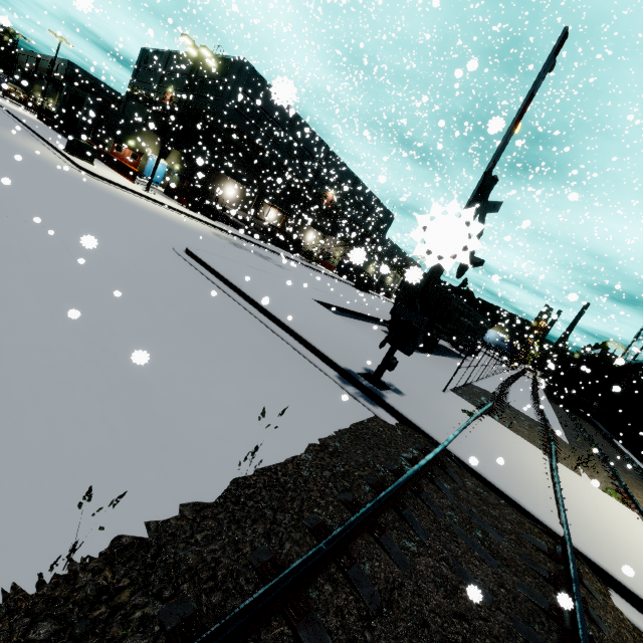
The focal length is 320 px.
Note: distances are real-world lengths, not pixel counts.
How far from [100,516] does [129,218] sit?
1329cm

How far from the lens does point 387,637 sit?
97.0 inches

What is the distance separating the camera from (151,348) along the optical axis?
476 centimetres

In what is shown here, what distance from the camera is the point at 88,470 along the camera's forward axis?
2.62 meters

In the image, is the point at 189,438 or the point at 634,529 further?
the point at 634,529

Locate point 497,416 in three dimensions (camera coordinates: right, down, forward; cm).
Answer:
(602, 324, 1097)

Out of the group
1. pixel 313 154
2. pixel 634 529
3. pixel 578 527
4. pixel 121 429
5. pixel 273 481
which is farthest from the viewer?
pixel 313 154

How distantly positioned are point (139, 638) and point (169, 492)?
42.5 inches

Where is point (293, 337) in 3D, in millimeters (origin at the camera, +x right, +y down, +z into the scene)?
(-728, 410, 8469)

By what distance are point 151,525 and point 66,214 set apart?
392 inches

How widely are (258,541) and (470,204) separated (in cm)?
622

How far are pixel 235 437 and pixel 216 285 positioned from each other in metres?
6.83

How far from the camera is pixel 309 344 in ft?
26.8

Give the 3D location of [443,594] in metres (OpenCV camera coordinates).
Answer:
(1.17, 2.62, 3.09)

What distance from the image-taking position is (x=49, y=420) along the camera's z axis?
2.85m

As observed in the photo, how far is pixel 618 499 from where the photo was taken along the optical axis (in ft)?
29.9

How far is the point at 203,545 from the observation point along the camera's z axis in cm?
245

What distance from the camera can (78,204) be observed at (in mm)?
10844

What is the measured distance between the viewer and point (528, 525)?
16.8 feet

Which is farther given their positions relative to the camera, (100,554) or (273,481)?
(273,481)

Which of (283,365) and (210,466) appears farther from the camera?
(283,365)

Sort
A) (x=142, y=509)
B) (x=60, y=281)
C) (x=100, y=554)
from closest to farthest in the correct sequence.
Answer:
(x=100, y=554) < (x=142, y=509) < (x=60, y=281)

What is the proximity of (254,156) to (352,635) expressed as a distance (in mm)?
37739
